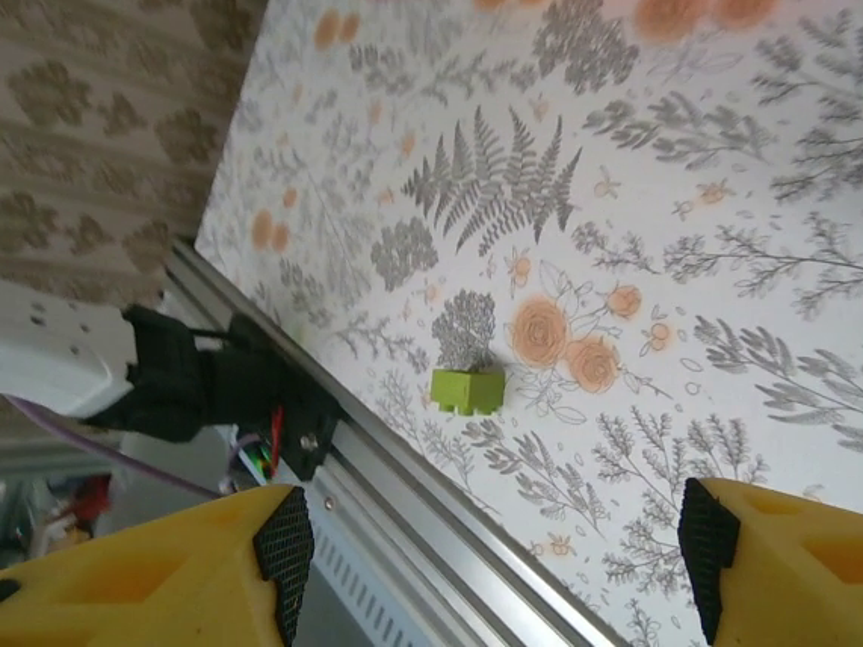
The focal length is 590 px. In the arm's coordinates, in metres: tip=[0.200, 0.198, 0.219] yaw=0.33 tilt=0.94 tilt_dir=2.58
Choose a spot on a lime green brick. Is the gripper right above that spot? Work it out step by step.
Lime green brick: pixel (467, 389)
Going straight down, the gripper lands at: (816, 452)
Gap right in the picture ≈ -0.169 m
Gap up in the picture ≈ 0.036 m
Picture right, in the arm's axes = (cos(yaw), sin(yaw)) = (cos(0.33), sin(0.33)) = (0.946, 0.324)
Picture up, in the arm's axes = (-sin(yaw), cos(yaw)) = (-0.324, 0.946)
Move = gap right × picture right + gap up × picture up = -0.169 × (0.946, 0.324) + 0.036 × (-0.324, 0.946) = (-0.172, -0.021) m
Goal = tip + move = (0.200, 0.198) + (-0.172, -0.021) = (0.028, 0.177) m
Length of the move = √((-0.172)² + (-0.021)²) = 0.173 m
Lined up (within 0.02 m)? 0.173 ≥ 0.02, so no
